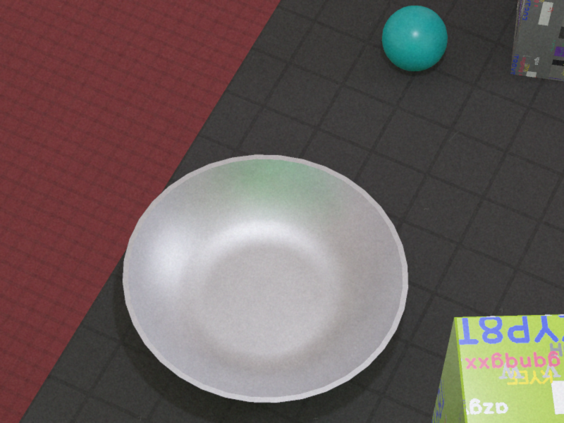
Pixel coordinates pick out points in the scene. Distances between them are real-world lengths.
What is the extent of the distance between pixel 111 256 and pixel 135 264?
992 millimetres

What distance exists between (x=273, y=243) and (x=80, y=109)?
3.539 feet

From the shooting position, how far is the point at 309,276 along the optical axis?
108.8 centimetres

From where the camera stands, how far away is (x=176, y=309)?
107.0 centimetres

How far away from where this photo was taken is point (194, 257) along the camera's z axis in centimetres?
108.9

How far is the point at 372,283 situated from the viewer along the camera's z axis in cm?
107.3

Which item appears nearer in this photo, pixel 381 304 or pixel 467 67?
pixel 381 304

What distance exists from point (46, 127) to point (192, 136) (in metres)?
0.16

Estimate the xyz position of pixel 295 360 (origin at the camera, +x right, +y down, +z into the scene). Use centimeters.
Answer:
(0.7, 8.3, 105.9)

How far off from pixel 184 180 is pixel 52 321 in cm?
94.7

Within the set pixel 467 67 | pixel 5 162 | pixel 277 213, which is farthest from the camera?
pixel 5 162

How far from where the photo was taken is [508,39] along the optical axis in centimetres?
118.5

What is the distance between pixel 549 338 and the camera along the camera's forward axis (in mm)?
727

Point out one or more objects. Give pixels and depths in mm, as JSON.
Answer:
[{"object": "ball", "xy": [414, 38], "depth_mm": 1139}]

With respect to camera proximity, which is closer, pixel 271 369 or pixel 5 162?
pixel 271 369

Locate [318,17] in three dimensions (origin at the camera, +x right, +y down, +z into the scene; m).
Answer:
(0.023, -0.121, 1.190)

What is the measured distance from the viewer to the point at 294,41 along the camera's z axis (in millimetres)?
1180

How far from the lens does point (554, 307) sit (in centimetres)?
108.6
